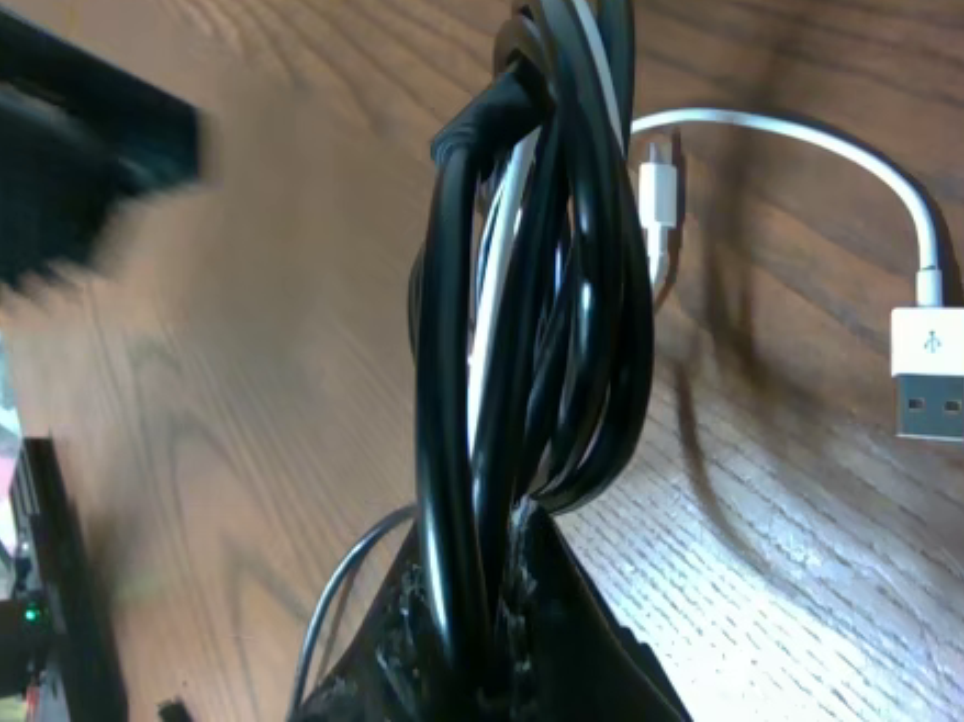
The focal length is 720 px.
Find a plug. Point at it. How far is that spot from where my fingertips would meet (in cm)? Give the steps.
Where the fingertips would meet: at (461, 584), depth ≈ 9.5 cm
Plug: at (932, 330), depth ≈ 14.3 cm
Forward = object depth - fingertip depth = 14.3 - 9.5 = 4.8 cm
Right of the fingertips ≈ 9.5 cm
Down from the fingertips ≈ -3.3 cm
Straight-line distance = √(forward² + right² + down²) = √(4.8² + 9.5² + (-3.3)²) = 11.1 cm
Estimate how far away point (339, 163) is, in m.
0.325
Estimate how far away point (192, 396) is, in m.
0.415
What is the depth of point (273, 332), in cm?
35.2
